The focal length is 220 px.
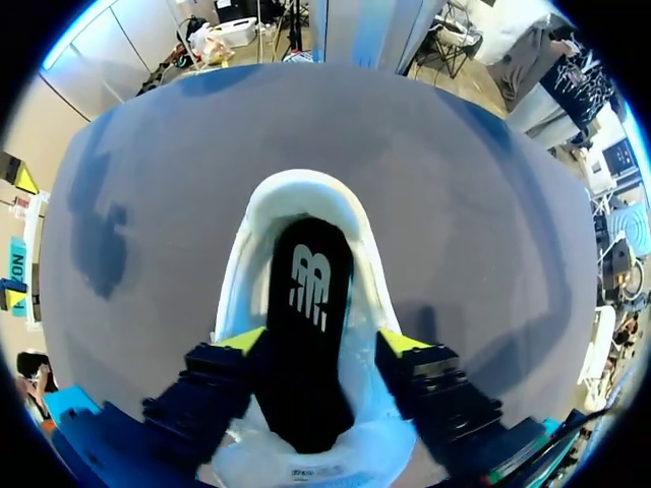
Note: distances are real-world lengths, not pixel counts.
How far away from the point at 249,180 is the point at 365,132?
138 millimetres

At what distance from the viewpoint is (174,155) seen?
0.674ft

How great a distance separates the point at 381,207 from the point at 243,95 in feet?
0.770

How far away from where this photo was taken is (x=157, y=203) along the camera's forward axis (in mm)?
197

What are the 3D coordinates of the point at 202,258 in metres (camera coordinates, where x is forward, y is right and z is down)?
(0.191, -0.120, 0.010)

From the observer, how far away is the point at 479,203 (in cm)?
20.9

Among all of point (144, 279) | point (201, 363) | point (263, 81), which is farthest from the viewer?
point (263, 81)

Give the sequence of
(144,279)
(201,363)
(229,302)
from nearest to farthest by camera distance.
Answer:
(201,363) < (229,302) < (144,279)

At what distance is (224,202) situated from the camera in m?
0.199

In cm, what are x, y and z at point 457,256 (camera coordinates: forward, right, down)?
(19.9, 14.3, 0.8)

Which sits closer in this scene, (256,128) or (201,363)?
(201,363)

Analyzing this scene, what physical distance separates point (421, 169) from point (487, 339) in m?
0.219

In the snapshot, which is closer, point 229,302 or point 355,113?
point 229,302

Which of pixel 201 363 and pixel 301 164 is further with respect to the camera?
pixel 301 164

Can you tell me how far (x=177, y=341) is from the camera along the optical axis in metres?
0.177

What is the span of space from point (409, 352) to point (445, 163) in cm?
23.2

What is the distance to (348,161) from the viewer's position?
20.9cm

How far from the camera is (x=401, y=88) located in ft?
0.753

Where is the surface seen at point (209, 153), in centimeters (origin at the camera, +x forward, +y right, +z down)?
(20.6, -13.3, -11.2)

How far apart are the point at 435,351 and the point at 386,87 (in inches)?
12.27

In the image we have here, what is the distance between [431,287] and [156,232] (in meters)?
0.307

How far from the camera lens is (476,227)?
0.205 m

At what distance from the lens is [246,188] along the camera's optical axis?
0.202 metres
